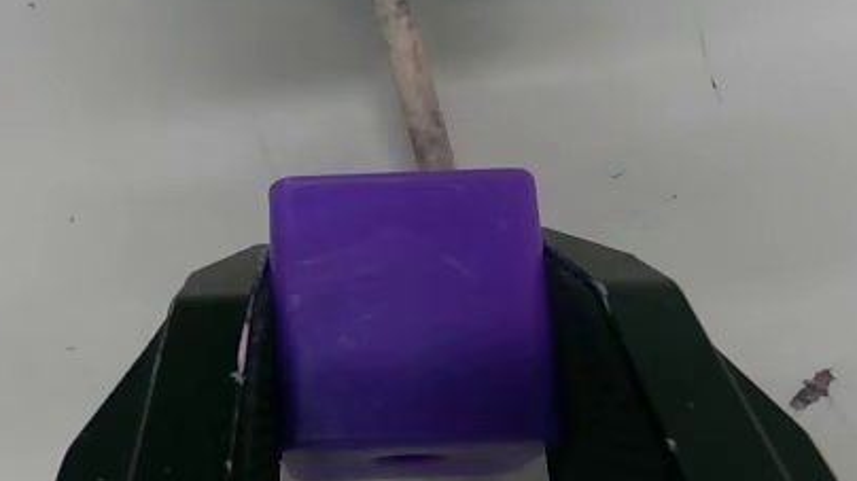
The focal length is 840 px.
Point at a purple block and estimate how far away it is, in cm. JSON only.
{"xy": [408, 274], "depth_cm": 8.1}
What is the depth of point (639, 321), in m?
0.07
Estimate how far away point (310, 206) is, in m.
0.09
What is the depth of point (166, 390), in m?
0.07
